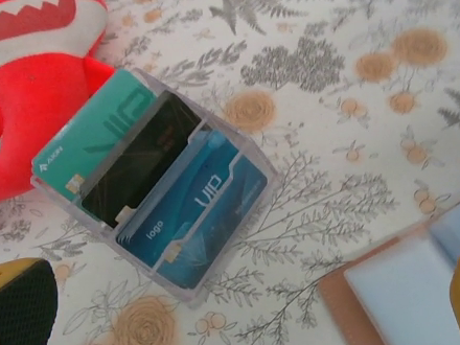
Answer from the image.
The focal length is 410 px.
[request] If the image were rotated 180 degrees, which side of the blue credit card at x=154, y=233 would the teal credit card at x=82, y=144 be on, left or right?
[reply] Right.
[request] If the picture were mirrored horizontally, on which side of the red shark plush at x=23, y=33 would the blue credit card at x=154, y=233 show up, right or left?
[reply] Left.
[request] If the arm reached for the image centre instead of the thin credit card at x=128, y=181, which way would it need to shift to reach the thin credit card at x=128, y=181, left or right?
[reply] Left.
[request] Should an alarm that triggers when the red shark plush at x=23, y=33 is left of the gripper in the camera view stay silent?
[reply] No.
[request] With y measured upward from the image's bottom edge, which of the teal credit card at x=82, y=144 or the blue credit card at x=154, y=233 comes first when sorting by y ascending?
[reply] The blue credit card.
